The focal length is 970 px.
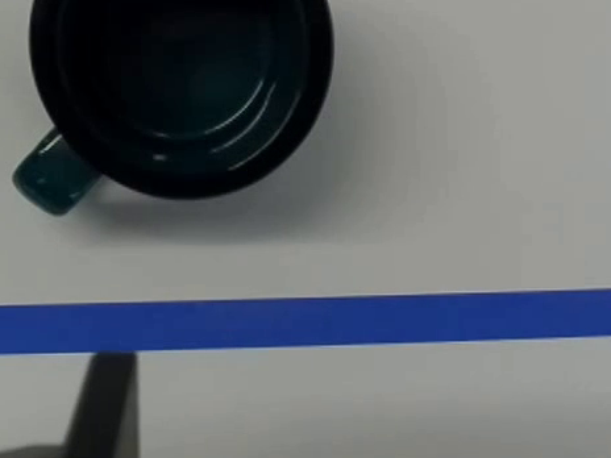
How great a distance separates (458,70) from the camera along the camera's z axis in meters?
0.437

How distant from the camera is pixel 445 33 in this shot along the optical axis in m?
0.433

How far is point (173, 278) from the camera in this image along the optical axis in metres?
0.435

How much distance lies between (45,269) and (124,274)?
0.035 metres

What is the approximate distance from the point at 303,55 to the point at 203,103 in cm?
8.4

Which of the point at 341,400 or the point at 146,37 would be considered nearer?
the point at 146,37

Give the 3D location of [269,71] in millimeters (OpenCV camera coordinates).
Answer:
(-15, -64, 397)

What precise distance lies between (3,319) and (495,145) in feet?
0.774

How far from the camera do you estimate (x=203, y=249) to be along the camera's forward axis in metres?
0.435

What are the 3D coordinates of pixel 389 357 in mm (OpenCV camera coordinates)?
(39, 61, 461)

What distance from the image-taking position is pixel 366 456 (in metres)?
0.470

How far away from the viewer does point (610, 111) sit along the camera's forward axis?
45.2 cm

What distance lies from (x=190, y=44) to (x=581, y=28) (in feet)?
0.566

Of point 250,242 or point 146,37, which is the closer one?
point 146,37

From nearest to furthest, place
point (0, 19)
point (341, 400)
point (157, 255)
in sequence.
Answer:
point (0, 19)
point (157, 255)
point (341, 400)

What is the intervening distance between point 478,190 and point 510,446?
130 millimetres

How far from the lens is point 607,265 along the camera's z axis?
46.8 centimetres

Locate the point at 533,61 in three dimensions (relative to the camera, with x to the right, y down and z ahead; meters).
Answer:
(0.099, -0.073, 0.442)

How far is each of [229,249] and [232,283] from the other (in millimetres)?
16

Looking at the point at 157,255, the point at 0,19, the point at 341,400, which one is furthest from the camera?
the point at 341,400

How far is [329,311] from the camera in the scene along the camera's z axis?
45.1 centimetres

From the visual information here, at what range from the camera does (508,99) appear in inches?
17.47
